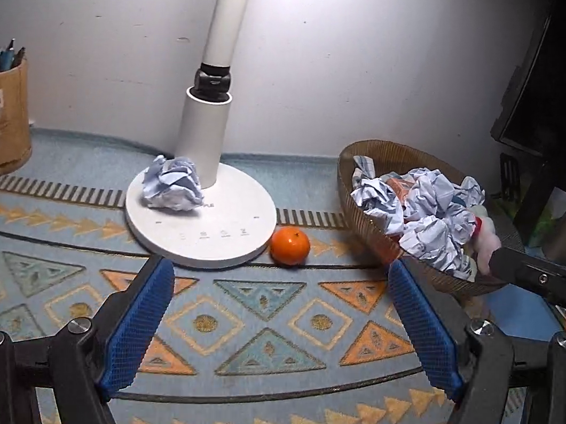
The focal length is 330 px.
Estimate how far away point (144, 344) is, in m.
0.08
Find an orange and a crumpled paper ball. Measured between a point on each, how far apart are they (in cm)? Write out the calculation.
Orange: pixel (290, 245), depth ≈ 29.8 cm
Crumpled paper ball: pixel (171, 185), depth ≈ 28.2 cm
Offset in the image plane ≈ 12.0 cm
Depth offset = 29.8 - 28.2 = 1.6 cm
Straight-line distance = √(offset in the image plane² + depth offset²) = √(12.0² + 1.6²) = 12.1 cm
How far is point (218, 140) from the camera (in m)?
0.32
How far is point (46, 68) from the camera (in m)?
0.31
